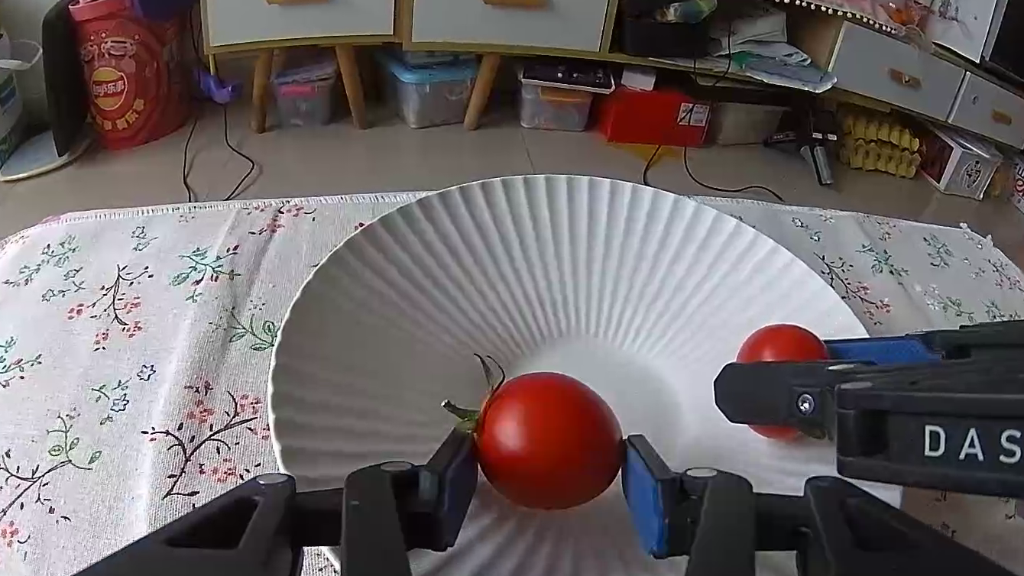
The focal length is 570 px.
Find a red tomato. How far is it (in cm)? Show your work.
Pixel: (549, 441)
Opposite edges: (484, 399), (610, 485)
Apparent size = √((610 - 484)² + (485 - 399)²) = 153 px
Physical size ≈ 3.8 cm
Depth = focal length × physical size / apparent size = 570 × 3.8 / 153 = 14.2 cm
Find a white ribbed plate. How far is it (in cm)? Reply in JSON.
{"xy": [382, 279], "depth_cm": 20.0}
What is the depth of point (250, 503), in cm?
8.4
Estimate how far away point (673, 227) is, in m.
0.244
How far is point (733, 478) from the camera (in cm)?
9.8
